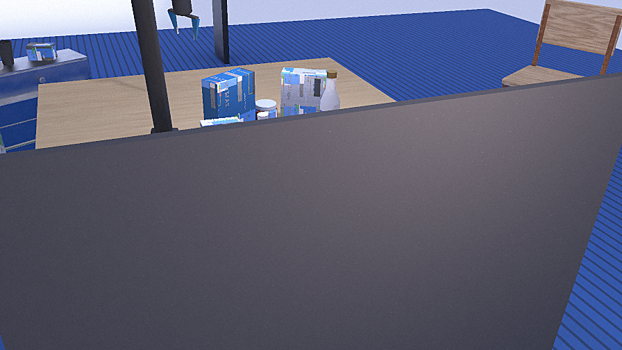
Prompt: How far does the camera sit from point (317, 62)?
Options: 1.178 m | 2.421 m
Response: 2.421 m

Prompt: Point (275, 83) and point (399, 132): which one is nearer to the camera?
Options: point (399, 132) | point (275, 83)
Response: point (399, 132)

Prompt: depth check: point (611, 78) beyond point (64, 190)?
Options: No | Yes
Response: Yes

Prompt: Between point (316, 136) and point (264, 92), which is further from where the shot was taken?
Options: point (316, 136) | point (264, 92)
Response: point (264, 92)

